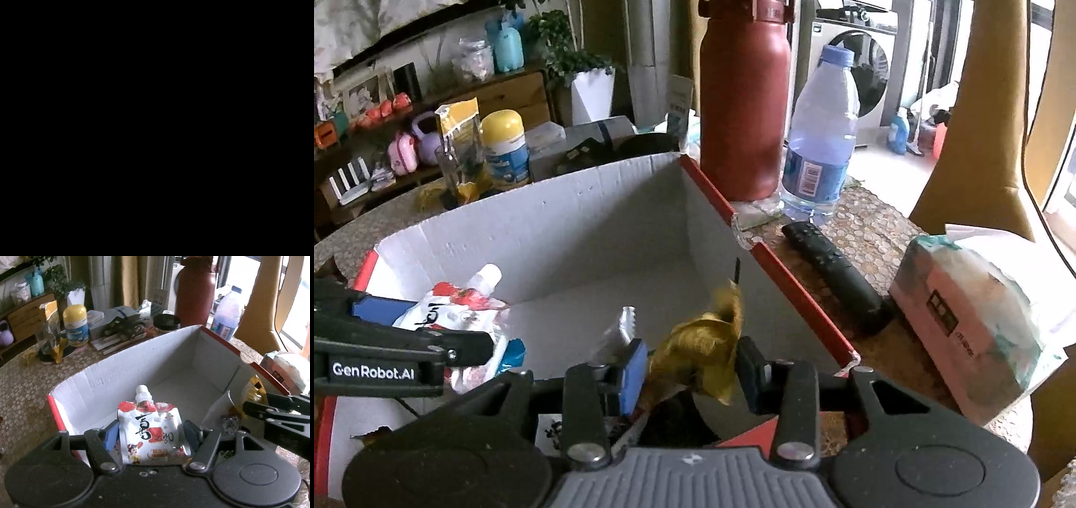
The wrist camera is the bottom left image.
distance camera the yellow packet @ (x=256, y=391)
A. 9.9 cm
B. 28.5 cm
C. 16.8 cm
C
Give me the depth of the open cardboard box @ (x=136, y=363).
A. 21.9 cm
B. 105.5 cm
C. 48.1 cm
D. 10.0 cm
A
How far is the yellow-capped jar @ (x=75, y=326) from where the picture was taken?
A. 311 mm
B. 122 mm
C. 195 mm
A
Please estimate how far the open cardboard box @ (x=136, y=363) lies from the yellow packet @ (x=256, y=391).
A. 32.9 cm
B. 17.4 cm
B
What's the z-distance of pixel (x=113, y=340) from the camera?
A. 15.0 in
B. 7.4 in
A
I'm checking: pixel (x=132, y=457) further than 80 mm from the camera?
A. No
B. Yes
B
